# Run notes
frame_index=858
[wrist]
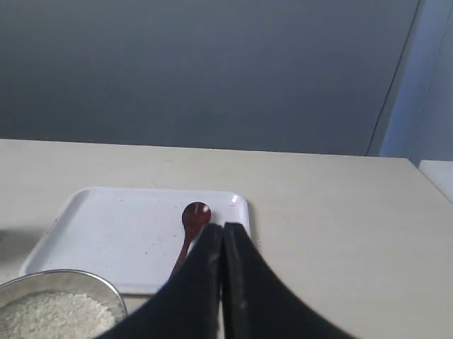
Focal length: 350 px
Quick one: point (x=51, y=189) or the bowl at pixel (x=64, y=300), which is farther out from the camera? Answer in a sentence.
Point (x=51, y=189) is further away.
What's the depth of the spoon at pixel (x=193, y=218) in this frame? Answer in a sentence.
It's roughly 48.6 cm from the lens.
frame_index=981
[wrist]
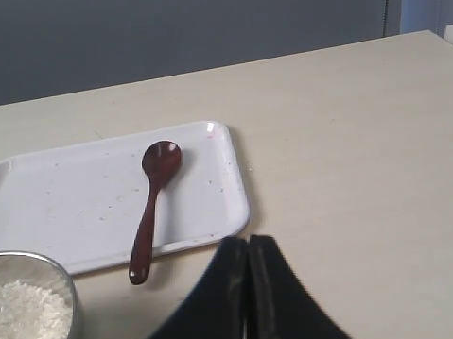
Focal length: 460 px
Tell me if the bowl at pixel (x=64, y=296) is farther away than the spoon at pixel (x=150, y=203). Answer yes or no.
no
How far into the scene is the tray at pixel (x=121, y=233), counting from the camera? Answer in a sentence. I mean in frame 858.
The depth is 46.7 cm.
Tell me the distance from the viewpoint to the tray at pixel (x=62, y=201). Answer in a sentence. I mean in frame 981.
It's about 46.9 cm away.
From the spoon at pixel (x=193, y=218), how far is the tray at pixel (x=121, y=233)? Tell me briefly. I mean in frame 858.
roughly 9.7 cm
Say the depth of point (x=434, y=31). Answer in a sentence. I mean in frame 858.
That's 81.6 cm.
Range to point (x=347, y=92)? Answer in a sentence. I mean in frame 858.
Its depth is about 87.9 cm.
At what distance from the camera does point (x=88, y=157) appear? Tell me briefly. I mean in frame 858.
Depth: 65.3 cm.
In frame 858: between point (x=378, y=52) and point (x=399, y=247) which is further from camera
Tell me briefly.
Point (x=378, y=52), I'd say.
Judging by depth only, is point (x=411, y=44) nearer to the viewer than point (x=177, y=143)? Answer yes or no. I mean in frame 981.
no
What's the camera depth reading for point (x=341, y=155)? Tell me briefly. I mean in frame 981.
Roughly 46.9 cm from the viewpoint.
